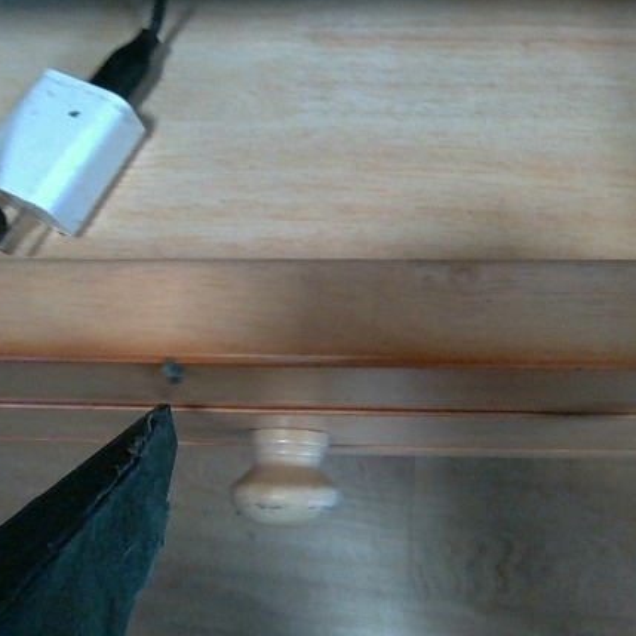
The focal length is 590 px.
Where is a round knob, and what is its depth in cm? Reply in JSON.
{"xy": [286, 470], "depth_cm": 11.3}
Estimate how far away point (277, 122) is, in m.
0.207
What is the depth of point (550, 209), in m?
0.191
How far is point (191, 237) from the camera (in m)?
0.192
